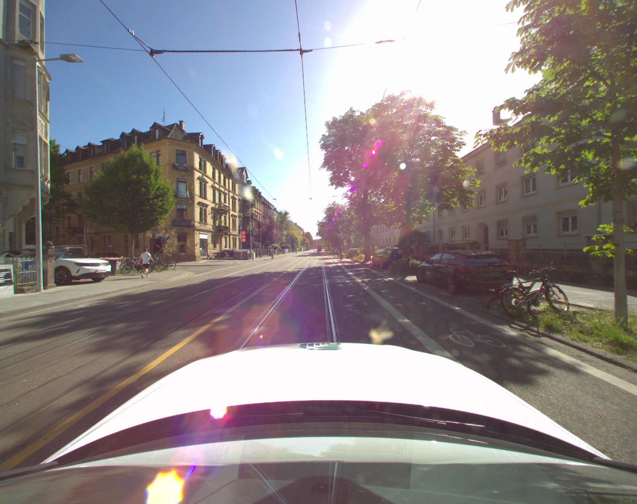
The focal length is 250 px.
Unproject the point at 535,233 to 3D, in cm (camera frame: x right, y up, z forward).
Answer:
(1550, 132, 1814)

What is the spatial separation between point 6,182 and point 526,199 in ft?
106

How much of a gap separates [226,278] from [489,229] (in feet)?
73.5

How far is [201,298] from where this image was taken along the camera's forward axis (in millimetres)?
7826

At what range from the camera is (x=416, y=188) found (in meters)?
13.3

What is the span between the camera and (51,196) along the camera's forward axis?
1608 cm

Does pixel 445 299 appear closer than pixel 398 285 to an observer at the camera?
Yes

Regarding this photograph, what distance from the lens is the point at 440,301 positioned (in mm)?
7346

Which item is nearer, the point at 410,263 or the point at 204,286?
the point at 204,286

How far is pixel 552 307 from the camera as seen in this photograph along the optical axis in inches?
235

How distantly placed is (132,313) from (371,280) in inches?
351

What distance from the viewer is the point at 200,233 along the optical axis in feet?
115

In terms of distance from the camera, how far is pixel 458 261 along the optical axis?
27.2ft

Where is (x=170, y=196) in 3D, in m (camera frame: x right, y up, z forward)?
(-11.58, 4.29, 19.55)

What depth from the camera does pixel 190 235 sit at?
109ft

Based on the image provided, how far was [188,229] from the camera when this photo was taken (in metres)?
32.8

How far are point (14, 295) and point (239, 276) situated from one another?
26.8 ft

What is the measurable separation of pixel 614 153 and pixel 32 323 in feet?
42.0

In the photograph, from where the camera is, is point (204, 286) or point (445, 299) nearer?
point (445, 299)

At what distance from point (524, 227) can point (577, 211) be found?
3908 millimetres

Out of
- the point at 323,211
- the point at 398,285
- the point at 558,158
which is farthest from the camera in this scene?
the point at 323,211

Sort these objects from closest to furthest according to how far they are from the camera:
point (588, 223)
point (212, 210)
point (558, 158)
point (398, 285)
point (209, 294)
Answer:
point (558, 158) < point (209, 294) < point (398, 285) < point (588, 223) < point (212, 210)

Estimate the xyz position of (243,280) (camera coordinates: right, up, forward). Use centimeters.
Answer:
(-362, -135, 1211)
